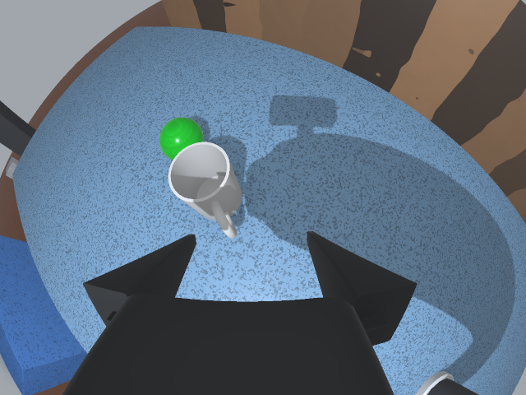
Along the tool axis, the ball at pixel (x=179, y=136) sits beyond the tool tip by 13.8 cm.
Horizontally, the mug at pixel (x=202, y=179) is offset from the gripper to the left.
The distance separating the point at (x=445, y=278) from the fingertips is 34.0 cm.
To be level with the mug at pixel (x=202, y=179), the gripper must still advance 15.6 cm.
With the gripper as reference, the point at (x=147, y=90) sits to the left.
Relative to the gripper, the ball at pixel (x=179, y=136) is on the left.
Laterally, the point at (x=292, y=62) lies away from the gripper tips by 7.3 cm right.
